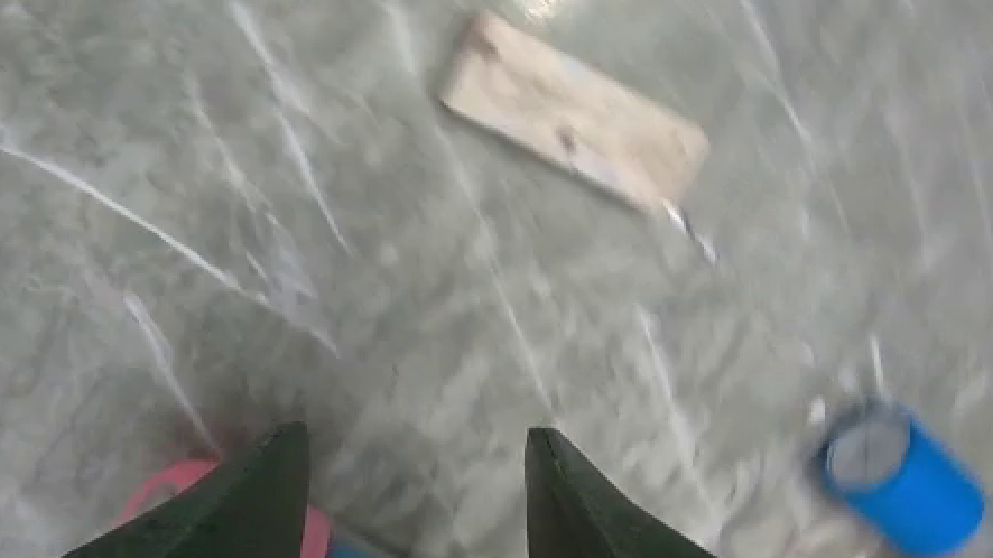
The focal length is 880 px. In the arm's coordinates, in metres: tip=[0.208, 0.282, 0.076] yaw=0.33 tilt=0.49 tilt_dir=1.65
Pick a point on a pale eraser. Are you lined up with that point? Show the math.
Pale eraser: at (512, 84)
Going straight down, the gripper lands at: (388, 311)
Gap right in the image ≈ 0.028 m
Gap up in the image ≈ 0.051 m
Image right, in the arm's axes = (cos(yaw), sin(yaw)) = (cos(0.33), sin(0.33)) = (0.946, 0.324)
Image up, in the arm's axes = (-sin(yaw), cos(yaw)) = (-0.324, 0.946)
Move = gap right × image right + gap up × image up = 0.028 × (0.946, 0.324) + 0.051 × (-0.324, 0.946) = (0.010, 0.057) m
Target = tip + move = (0.208, 0.282) + (0.010, 0.057) = (0.218, 0.339) m
Length of the move = √(0.010² + 0.057²) = 0.058 m
Lined up (within 0.02 m)? 0.058 ≥ 0.02, so no
